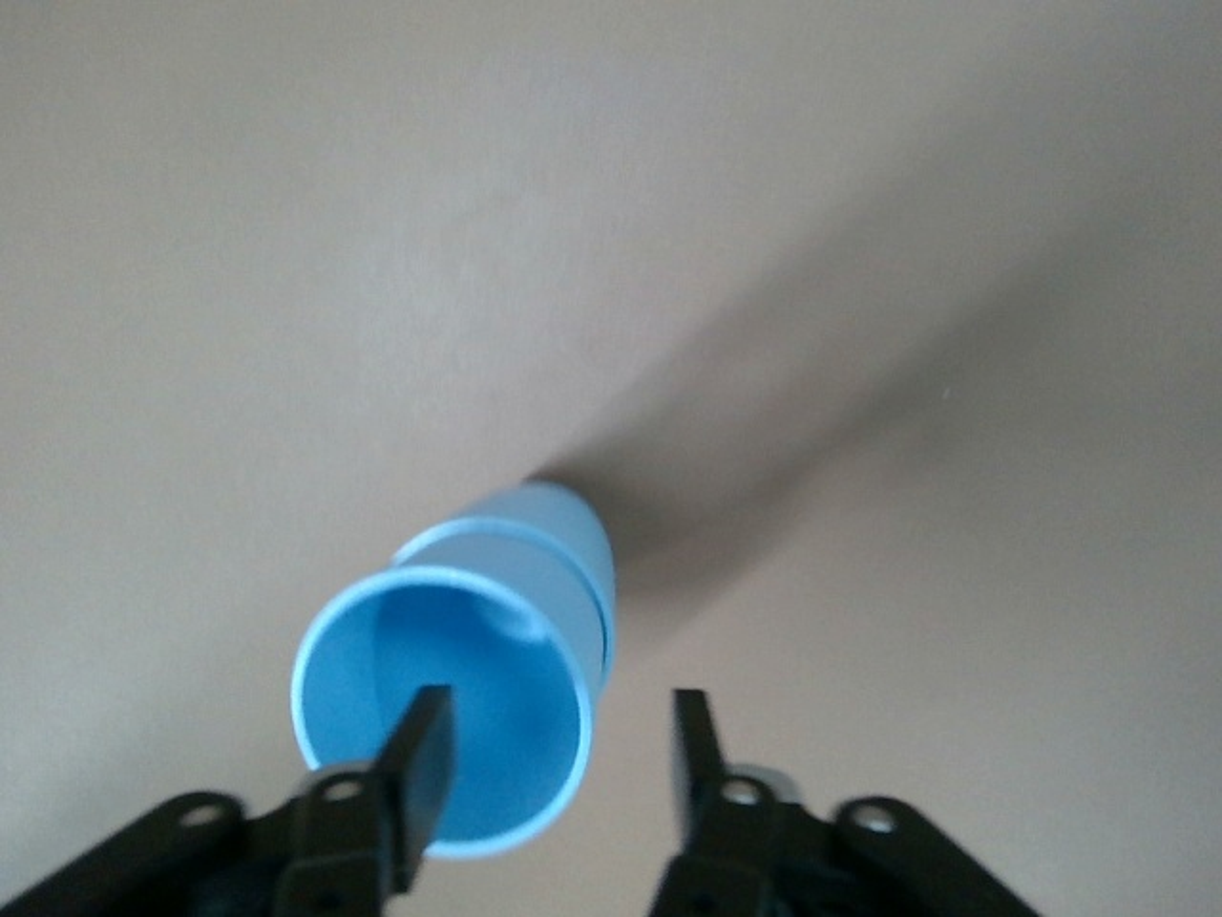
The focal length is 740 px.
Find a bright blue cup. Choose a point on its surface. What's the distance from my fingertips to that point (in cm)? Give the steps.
Where the fingertips would meet: pixel (567, 730), depth ≈ 16.4 cm
Bright blue cup: pixel (482, 631), depth ≈ 28.7 cm
Ahead = object depth - fingertip depth = 28.7 - 16.4 = 12.3 cm
Right of the fingertips ≈ -4.1 cm
Down from the fingertips ≈ 0.6 cm
Total distance = √(ahead² + right² + down²) = √(12.3² + (-4.1)² + 0.6²) = 13.0 cm
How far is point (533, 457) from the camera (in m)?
0.33
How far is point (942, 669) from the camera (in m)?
0.34
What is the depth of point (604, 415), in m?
0.32
